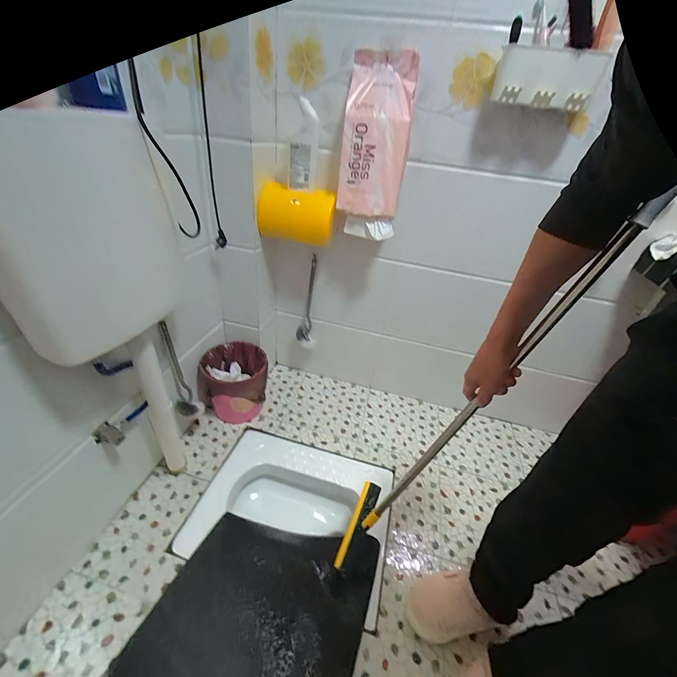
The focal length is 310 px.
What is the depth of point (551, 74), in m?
0.72
